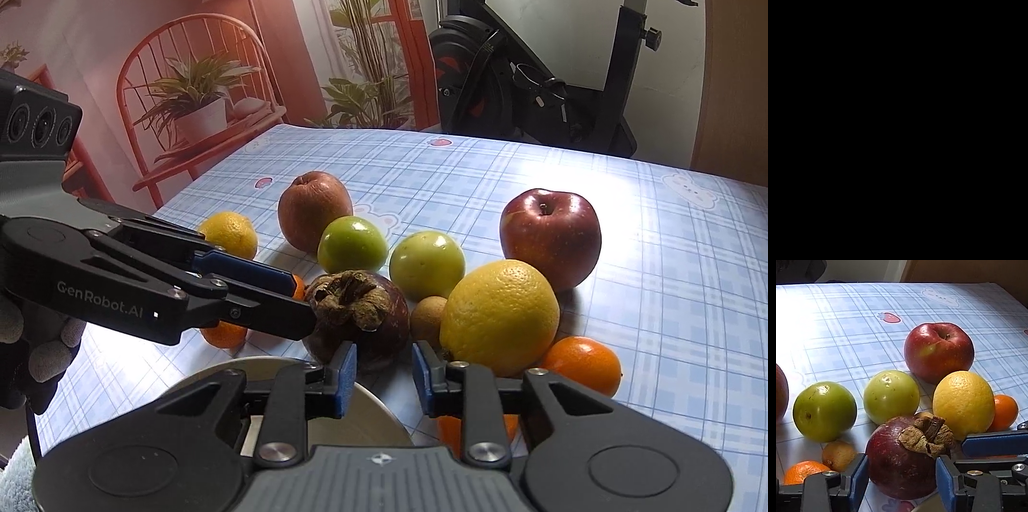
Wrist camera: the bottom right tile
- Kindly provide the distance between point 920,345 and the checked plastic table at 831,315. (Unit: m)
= 0.138
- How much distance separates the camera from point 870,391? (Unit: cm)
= 22.6
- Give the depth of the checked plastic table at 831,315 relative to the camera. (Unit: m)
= 0.342
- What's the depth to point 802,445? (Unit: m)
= 0.207
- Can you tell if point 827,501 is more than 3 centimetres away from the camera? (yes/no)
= Yes.
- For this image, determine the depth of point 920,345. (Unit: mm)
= 267
